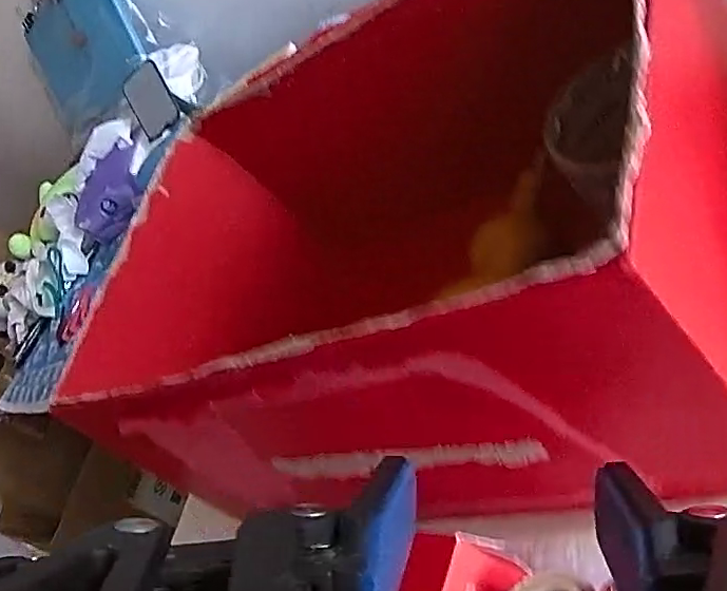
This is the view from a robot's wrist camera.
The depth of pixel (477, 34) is 0.330 m.
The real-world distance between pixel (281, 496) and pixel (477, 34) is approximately 0.220 m.
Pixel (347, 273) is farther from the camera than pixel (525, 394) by 0.268 m.
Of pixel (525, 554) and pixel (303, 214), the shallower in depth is pixel (525, 554).
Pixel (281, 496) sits 0.337 m from the camera.
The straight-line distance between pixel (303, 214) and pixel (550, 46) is 0.199 m.
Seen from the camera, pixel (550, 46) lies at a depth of 0.324 m.
